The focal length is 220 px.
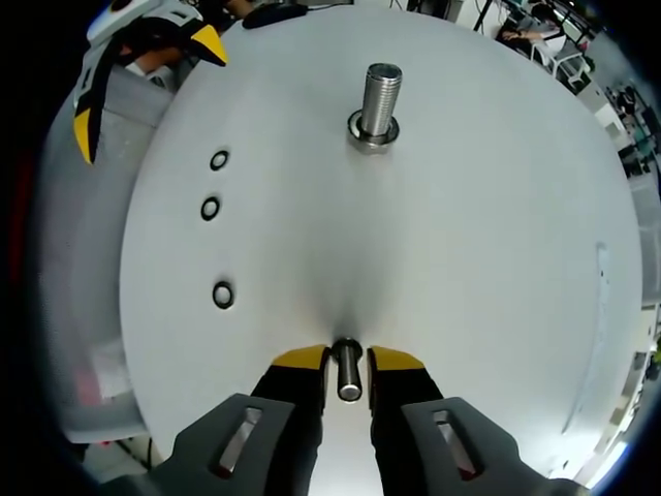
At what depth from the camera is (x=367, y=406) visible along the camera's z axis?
119 mm

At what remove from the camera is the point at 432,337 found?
0.125m

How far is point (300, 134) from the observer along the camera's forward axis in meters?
0.149

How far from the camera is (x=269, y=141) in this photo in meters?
0.149

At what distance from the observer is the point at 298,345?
4.99 inches

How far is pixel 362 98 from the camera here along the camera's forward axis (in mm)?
154

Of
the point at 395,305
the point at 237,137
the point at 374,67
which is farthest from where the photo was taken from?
the point at 237,137

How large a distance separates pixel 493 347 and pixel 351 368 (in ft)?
0.371

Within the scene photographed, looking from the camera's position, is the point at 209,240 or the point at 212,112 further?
the point at 212,112

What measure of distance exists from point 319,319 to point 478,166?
0.554 ft

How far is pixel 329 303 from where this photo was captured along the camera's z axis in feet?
0.428

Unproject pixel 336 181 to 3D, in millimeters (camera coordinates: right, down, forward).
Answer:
(-2, -48, 142)

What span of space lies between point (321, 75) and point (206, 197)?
155mm

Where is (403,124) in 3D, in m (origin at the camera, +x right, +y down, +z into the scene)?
(0.052, -0.103, 0.149)

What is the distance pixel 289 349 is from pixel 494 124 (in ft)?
0.884

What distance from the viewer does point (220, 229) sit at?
139 mm
